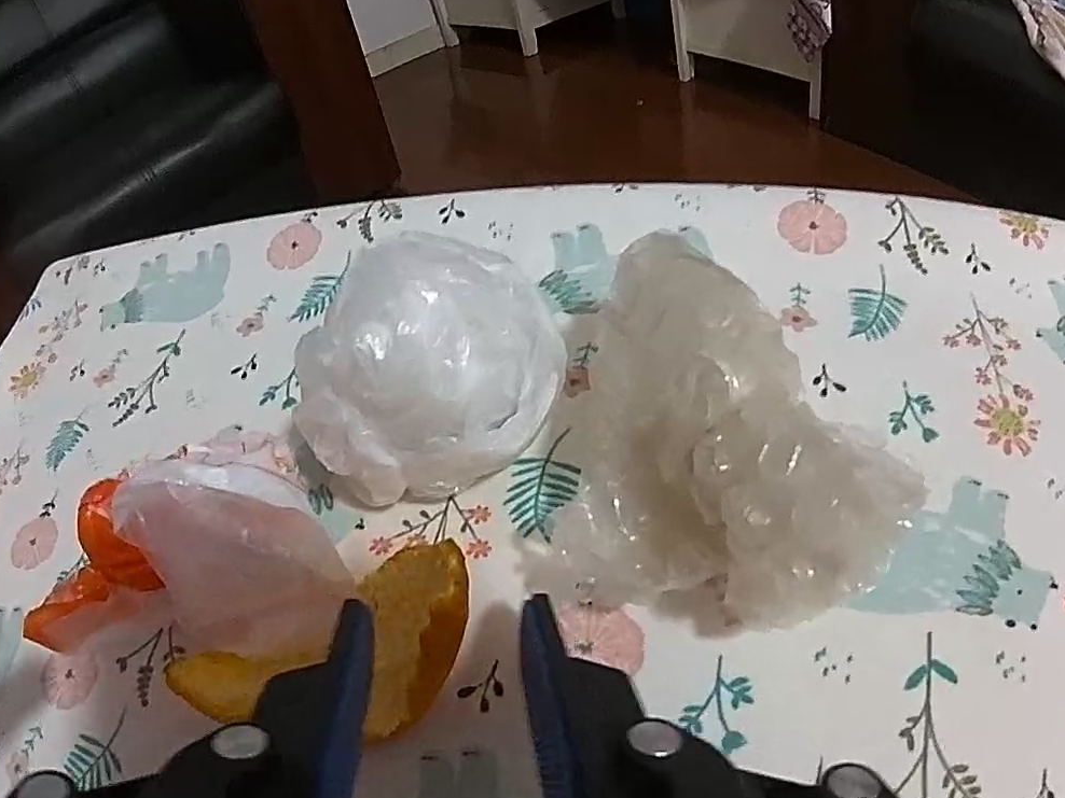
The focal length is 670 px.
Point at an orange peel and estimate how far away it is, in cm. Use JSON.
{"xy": [423, 637], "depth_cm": 11.7}
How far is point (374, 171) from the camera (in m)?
1.193
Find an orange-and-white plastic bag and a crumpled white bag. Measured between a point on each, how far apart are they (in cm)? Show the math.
Orange-and-white plastic bag: pixel (229, 550), depth ≈ 12.0 cm
Crumpled white bag: pixel (433, 367), depth ≈ 12.4 cm
Offset in the image plane ≈ 5.2 cm
Depth offset = 12.4 − 12.0 = 0.4 cm
Distance = √(offset in the image plane² + depth offset²) = √(5.2² + 0.4²) = 5.2 cm
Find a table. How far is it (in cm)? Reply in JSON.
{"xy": [994, 690], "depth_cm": 9.6}
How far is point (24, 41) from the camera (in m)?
1.003
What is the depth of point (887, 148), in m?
0.976
